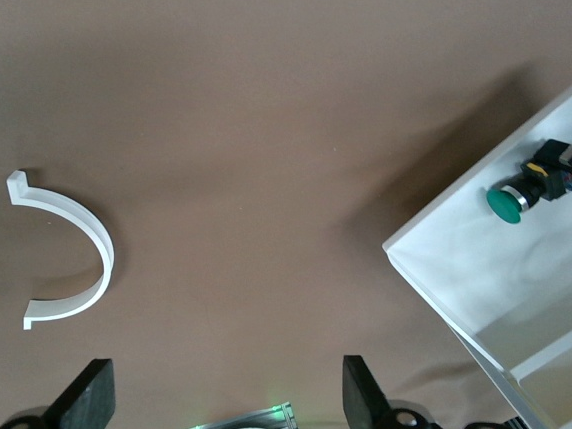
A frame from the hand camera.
Which side should I shove the green cap @ 506,204 from, left or right, so it slides out of the frame across the closer side edge? left
Which way, right or left, should the drawer @ 492,285 be pushed, as seen from the camera, to bring it to the middle of the picture? left
